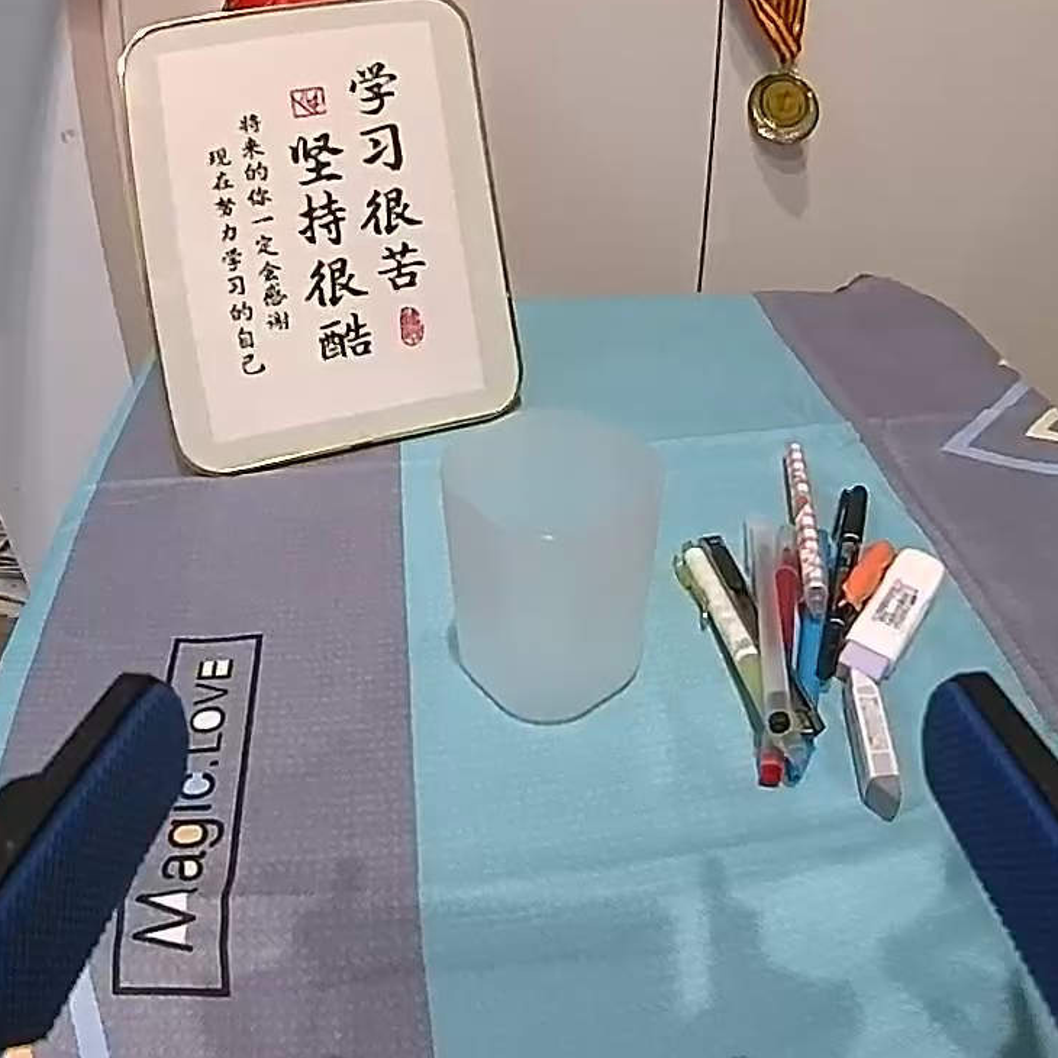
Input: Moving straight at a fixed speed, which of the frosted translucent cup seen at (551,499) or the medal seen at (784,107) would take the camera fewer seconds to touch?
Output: the frosted translucent cup
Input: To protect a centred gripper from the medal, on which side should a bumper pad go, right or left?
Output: right
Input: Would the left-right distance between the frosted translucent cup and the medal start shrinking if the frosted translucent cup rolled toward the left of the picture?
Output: no
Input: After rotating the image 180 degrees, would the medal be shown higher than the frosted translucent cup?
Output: no
